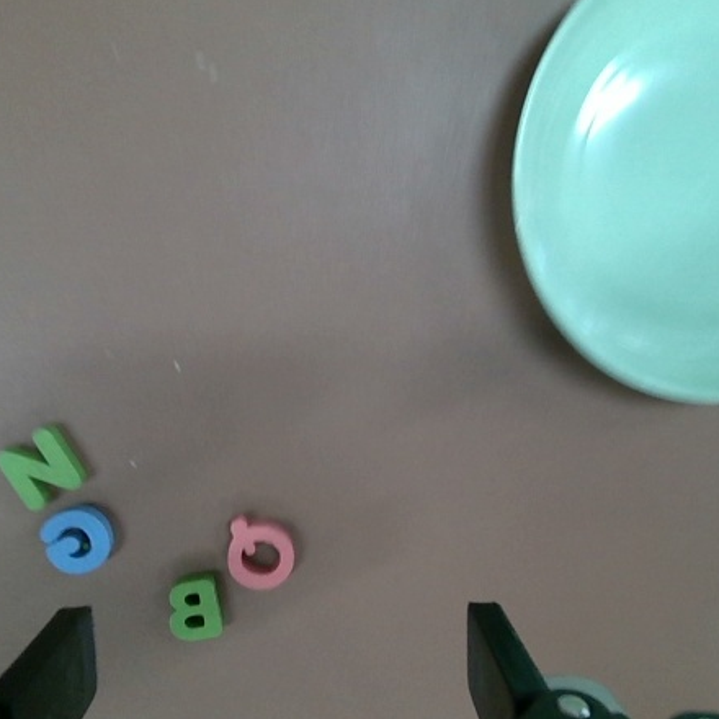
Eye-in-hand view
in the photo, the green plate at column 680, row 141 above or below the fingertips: above
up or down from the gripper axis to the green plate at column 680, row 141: up
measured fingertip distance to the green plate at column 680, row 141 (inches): 10.4
